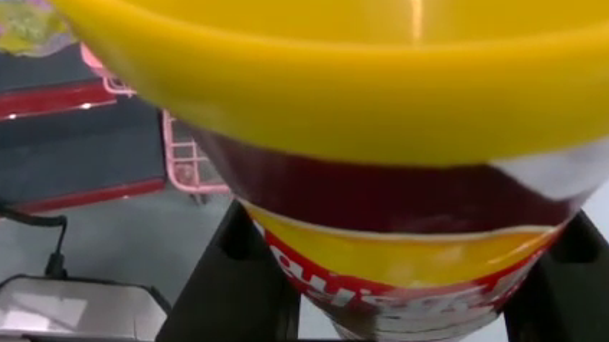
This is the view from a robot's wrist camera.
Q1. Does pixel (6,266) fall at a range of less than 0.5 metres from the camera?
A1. nope

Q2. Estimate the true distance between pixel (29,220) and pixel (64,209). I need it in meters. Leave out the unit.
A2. 0.069

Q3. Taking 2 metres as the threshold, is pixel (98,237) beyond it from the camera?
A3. nope

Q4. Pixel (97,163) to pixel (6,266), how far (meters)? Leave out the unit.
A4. 0.298

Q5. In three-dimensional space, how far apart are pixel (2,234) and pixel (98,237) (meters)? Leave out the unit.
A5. 0.198

